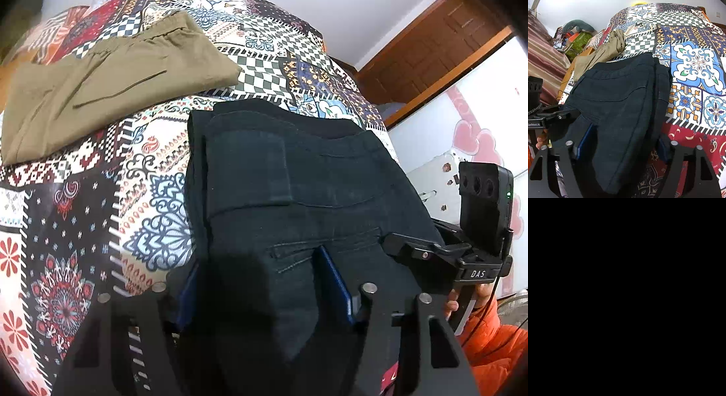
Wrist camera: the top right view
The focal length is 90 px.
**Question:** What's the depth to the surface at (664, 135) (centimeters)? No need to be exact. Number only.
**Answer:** 9

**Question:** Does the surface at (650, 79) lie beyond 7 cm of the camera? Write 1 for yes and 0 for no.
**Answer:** 1

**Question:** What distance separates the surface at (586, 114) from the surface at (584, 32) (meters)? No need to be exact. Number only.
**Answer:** 1.76

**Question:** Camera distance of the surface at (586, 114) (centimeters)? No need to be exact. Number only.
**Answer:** 15

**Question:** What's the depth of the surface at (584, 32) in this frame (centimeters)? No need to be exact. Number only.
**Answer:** 124

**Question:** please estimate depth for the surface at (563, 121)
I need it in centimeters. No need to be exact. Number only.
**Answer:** 16

